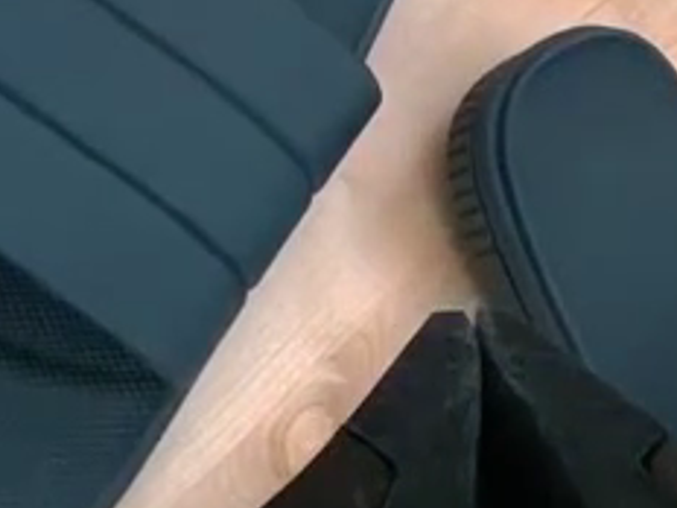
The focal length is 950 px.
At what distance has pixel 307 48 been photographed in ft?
0.597

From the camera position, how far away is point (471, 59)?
267 mm

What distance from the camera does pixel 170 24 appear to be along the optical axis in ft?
0.575

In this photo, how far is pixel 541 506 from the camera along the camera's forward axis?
70mm

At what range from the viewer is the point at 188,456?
0.213 meters

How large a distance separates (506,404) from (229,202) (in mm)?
104

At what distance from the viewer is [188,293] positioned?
174 millimetres

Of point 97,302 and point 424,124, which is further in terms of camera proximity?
point 424,124

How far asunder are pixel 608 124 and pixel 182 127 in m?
0.116

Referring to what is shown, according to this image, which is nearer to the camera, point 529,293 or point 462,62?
point 529,293

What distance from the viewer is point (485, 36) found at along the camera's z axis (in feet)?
0.887

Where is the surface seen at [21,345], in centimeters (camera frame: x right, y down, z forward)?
(-5.8, 1.7, 17.7)

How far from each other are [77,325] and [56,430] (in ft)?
0.066

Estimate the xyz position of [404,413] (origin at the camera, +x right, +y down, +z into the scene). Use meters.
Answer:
(0.005, 0.013, 0.077)

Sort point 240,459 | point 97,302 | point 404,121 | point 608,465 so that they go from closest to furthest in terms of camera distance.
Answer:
point 608,465 < point 97,302 < point 240,459 < point 404,121

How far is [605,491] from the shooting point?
0.212 ft

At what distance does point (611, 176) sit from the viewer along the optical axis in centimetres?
23.7

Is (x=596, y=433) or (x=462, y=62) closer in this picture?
(x=596, y=433)

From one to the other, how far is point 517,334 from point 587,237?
14.4cm

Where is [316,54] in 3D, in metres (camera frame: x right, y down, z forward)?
(-0.004, -0.039, 0.182)

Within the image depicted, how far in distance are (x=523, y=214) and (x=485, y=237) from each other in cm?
1.1

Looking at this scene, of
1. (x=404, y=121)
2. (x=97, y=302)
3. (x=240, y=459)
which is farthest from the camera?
(x=404, y=121)
